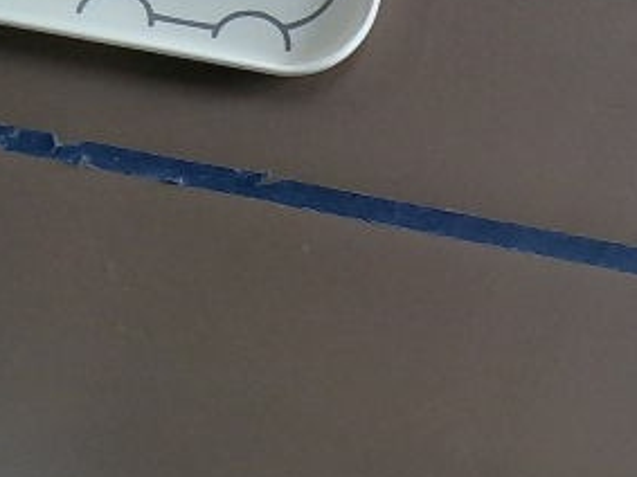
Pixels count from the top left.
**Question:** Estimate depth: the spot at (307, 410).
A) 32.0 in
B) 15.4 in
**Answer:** B) 15.4 in

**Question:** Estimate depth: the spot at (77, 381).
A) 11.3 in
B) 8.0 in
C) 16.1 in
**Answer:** C) 16.1 in

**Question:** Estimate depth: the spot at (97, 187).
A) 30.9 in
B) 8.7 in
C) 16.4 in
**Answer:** C) 16.4 in

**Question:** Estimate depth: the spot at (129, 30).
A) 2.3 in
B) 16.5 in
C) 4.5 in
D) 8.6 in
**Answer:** B) 16.5 in

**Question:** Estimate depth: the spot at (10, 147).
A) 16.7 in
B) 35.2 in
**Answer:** A) 16.7 in

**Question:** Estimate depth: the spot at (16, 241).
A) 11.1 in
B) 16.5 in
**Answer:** B) 16.5 in

